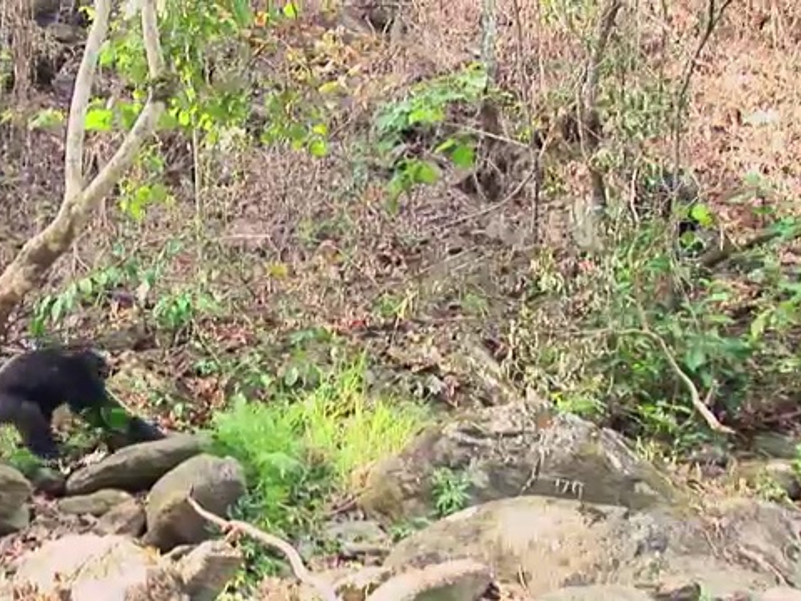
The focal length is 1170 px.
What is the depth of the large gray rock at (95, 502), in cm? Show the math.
Opposite edges: (59, 511), (133, 496)
Real span ≈ 31.6 cm
Apparent span = √((133 − 59)² + (511 − 496)²) = 76 px
Distance = focal length × real span / apparent span = 1170 × 31.6 / 76 = 486.5 cm
